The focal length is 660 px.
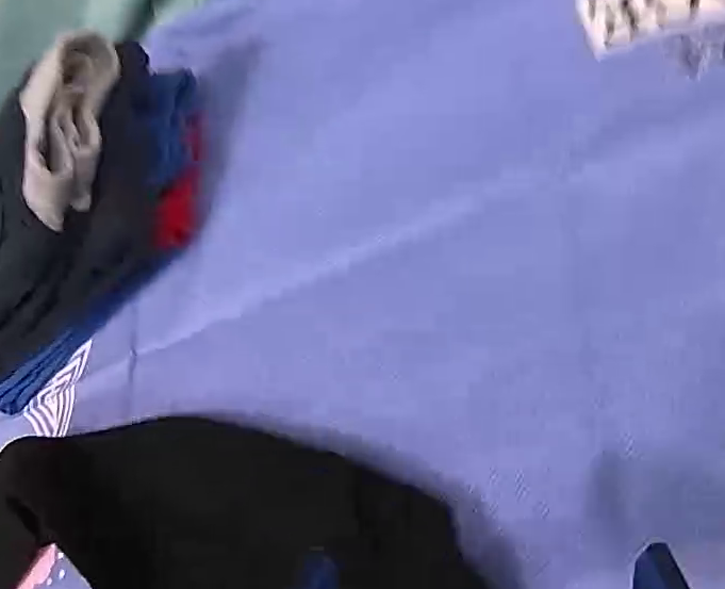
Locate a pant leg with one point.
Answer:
[286,554]

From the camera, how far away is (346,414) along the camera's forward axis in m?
0.258

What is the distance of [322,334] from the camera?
11.25 inches

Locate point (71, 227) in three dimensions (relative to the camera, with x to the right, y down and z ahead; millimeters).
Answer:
(-163, -41, 342)

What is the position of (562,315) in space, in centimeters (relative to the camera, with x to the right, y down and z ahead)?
(6.9, 0.7, 22.2)

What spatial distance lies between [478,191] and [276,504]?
15.0 centimetres

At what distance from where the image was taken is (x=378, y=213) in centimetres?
29.7

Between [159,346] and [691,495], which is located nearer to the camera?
[691,495]

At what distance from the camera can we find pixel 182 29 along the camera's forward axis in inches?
20.08

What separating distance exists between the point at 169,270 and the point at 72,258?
0.061 metres

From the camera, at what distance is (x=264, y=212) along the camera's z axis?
0.346 metres

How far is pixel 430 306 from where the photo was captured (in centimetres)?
25.8

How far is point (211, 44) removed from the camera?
1.547 feet

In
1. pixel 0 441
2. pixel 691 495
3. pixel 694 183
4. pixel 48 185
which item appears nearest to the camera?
pixel 691 495

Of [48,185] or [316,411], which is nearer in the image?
[316,411]

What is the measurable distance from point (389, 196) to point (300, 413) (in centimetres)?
10.4

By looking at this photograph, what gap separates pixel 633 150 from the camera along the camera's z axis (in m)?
0.235

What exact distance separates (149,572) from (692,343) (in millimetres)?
241
